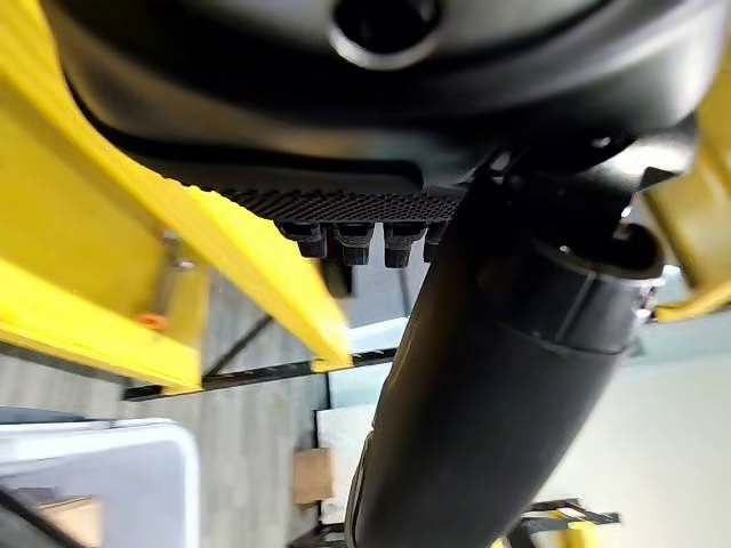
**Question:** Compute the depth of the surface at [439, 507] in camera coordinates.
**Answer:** 74 millimetres

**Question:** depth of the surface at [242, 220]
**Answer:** 376 millimetres

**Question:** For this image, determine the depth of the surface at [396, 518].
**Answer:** 79 millimetres

